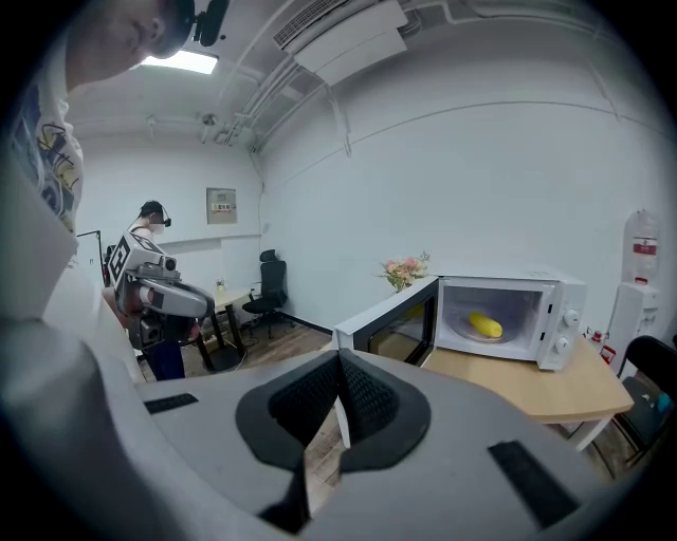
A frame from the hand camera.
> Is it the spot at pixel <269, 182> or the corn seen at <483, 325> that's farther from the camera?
The spot at pixel <269, 182>.
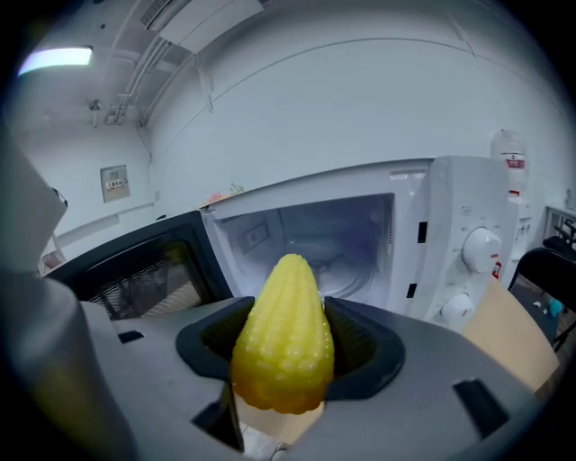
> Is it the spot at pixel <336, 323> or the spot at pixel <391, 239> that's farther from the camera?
The spot at pixel <391, 239>.
